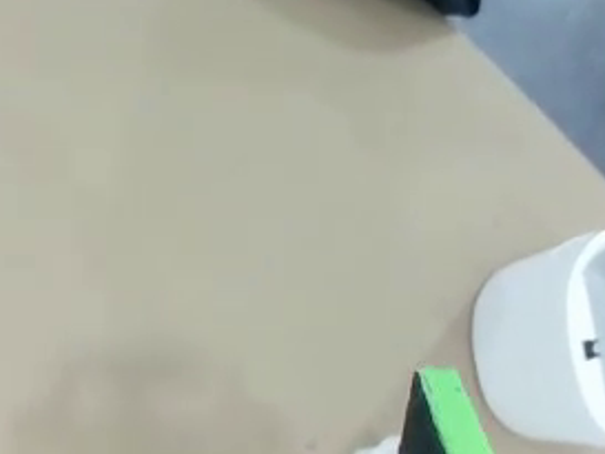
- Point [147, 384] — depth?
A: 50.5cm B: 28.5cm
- A
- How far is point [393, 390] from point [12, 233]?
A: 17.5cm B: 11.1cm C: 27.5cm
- C
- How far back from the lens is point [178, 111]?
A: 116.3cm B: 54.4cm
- B
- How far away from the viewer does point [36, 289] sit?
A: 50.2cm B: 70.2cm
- A
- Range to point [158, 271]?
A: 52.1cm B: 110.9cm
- A
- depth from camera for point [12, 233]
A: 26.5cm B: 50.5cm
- B
